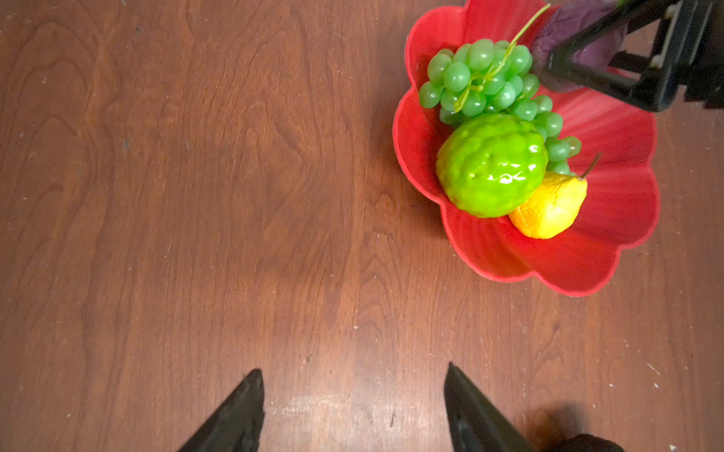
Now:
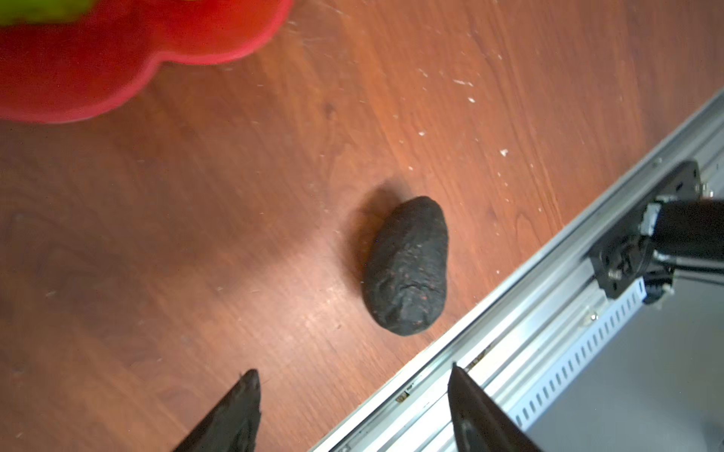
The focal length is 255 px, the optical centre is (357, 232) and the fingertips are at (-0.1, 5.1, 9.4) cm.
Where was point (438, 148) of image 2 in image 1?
[620, 405]
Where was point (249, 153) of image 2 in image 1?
[499, 322]
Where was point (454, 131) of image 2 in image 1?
[636, 400]
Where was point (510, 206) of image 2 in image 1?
out of view
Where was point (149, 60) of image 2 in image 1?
[528, 272]
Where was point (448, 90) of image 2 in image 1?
[640, 367]
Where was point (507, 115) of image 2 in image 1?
[682, 417]
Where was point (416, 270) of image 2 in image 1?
out of view
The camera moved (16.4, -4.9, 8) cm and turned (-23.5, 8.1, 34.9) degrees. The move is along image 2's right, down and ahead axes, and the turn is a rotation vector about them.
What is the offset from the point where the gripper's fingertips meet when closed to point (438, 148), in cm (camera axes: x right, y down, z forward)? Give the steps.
In image 1: (620, 405)
Lens distortion: small
With the camera's turn undone = (620, 405) rotated by (23.5, -8.1, -34.9) degrees = (558, 141)
Parallax in x = 558 - 438 = 120 px
Pixels from centre = 558 - 357 = 201 px
Depth = (focal length * move right - pixels from centre * move ahead) / parallax = (255 * 16.4 - 201 * 8) / 120 = (4182 - 1608) / 120 = 2574 / 120 = 21.4 cm
Right of the camera: about 6.9 cm
Down from the camera: about -6.6 cm
Offset = (right, down, depth) - fingertips = (6.9, -6.6, 21.4) - (-0.1, 5.1, 9.4) = (7.0, -11.7, 12.0) cm
Would closing now pinch that exact spot? no
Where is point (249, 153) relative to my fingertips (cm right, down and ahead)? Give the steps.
In image 1: (499, 322)
Lens distortion: small
With the camera's turn undone = (499, 322) rotated by (23.5, -8.1, -34.9) degrees = (451, 137)
Parallax in x = 451 - 249 = 202 px
Pixels from centre = 451 - 357 = 94 px
Depth = (focal length * move right - pixels from centre * move ahead) / parallax = (255 * 16.4 - 94 * 8) / 202 = (4182 - 752) / 202 = 3430 / 202 = 17.0 cm
Right of the camera: about -7.2 cm
Down from the camera: about -4.9 cm
Offset = (right, down, depth) - fingertips = (-7.2, -4.9, 17.0) - (-0.1, 5.1, 9.4) = (-7.1, -10.0, 7.6) cm
Would closing now pinch that exact spot? no
